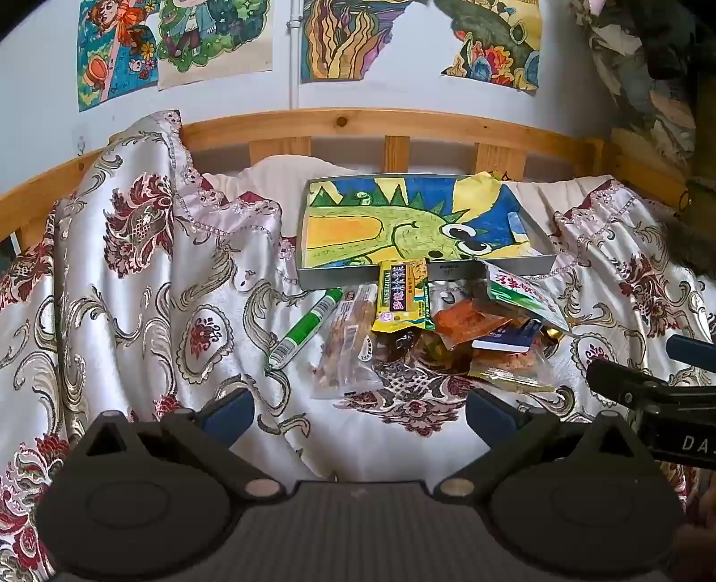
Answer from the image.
Q1. ok so the wooden bed rail at pixel [358, 123] and the bedspread at pixel [133, 290], which one is further away from the camera in this shot
A1. the wooden bed rail

Q2. Along the viewing direction, how far away is the yellow packet at pixel [400, 297]?
A2. approximately 33.1 cm

Q3. How far back from the lens is the green sausage stick at pixel [304, 329]?
A3. approximately 32.7 cm

Q4. The orange packet at pixel [470, 325] vs point [518, 230]: is the first one farther from the camera?
A4. nope

Q5. Where along the depth axis is the green-white packet at pixel [521, 293], counting from the camera?
A5. approximately 28.7 cm

Q6. Q: distance between the green sausage stick at pixel [304, 329] and the yellow packet at pixel [400, 297]?
A6. approximately 10.1 cm

Q7. How much farther off is point [172, 103] than the grey tray at pixel [323, 278]?
A7. approximately 12.5 cm

